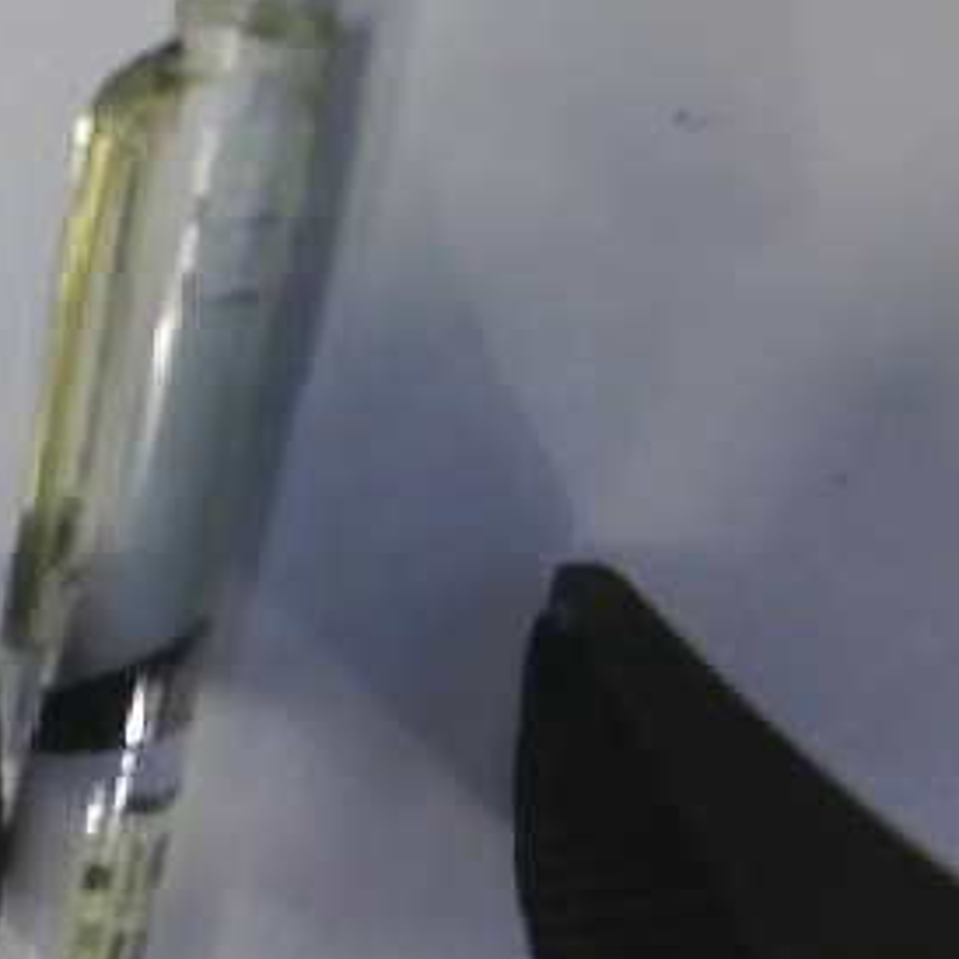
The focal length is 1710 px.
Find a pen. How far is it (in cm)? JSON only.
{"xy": [201, 138], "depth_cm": 11.5}
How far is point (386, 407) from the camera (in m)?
0.120
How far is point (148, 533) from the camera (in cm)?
11.7
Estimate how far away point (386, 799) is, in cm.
12.4
